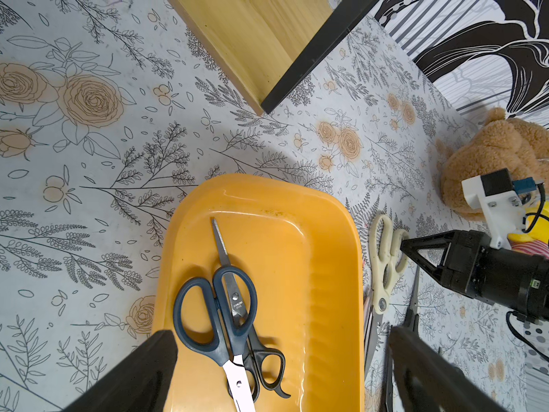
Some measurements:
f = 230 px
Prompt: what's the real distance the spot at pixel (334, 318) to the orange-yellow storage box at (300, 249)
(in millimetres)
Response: Somewhere around 71 mm.

